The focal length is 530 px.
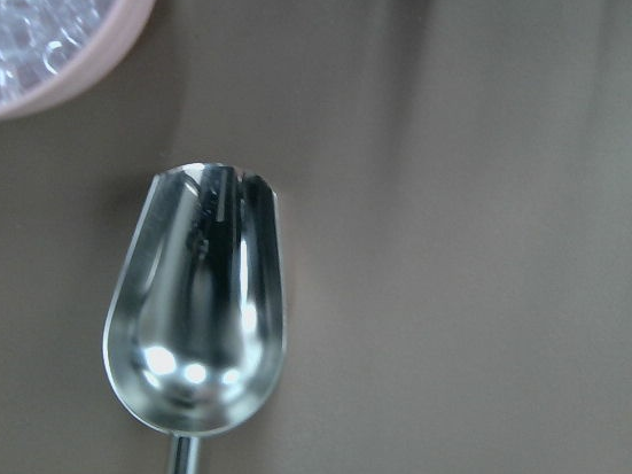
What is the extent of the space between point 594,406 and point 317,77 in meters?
0.255

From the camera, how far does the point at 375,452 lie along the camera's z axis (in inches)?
12.72

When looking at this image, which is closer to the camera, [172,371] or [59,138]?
[172,371]

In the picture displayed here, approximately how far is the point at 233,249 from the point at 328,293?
0.063 meters

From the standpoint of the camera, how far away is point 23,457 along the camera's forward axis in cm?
33.0

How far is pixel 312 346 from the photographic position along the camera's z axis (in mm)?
319

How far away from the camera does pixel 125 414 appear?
0.326 metres

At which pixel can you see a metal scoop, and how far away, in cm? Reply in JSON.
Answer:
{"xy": [200, 298], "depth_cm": 29.1}

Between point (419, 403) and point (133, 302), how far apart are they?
0.176 m

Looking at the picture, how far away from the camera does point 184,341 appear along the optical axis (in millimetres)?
288

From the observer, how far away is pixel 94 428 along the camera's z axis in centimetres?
32.8

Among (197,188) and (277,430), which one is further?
(277,430)

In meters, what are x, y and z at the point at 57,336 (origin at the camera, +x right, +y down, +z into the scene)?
(-0.156, 0.060, 0.324)

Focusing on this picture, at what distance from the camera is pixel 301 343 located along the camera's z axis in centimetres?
31.9

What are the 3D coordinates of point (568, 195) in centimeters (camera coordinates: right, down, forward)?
(14.7, -2.4, 30.6)

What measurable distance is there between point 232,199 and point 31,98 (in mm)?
112

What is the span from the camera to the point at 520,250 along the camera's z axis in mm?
310
